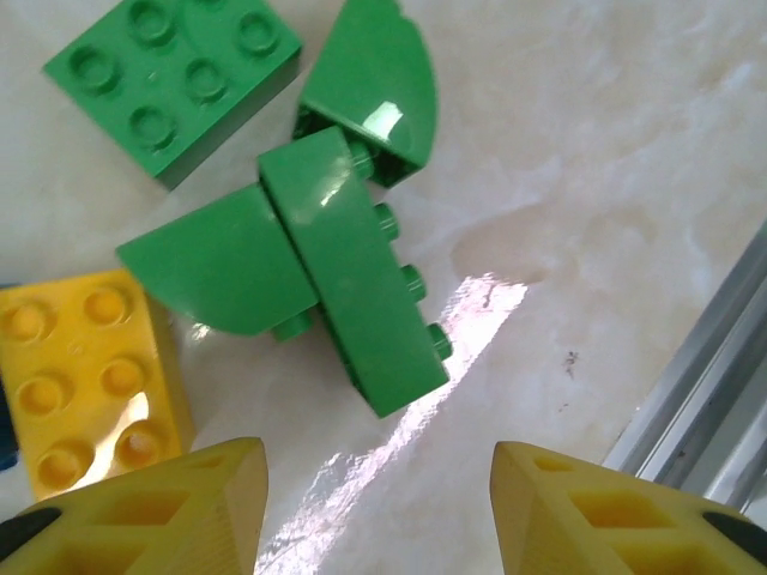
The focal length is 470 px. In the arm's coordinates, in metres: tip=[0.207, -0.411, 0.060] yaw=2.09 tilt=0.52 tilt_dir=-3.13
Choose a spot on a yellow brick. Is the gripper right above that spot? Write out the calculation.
Yellow brick: at (84, 371)
Going straight down, the gripper lands at: (338, 410)
Gap right in the image ~ -0.061 m
Gap up in the image ~ 0.016 m
Image right, in the arm's axes = (cos(yaw), sin(yaw)) = (cos(2.09), sin(2.09)) = (-0.496, 0.868)
Image up, in the arm's axes = (-sin(yaw), cos(yaw)) = (-0.868, -0.496)
Move = gap right * image right + gap up * image up = -0.061 * (-0.496, 0.868) + 0.016 * (-0.868, -0.496) = (0.016, -0.061) m
Target = tip + move = (0.207, -0.411) + (0.016, -0.061) = (0.223, -0.472) m
Distance to move = sqrt(0.016**2 + (-0.061)**2) = 0.063 m
Lined up (within 0.02 m)? 0.063 >= 0.02, so no
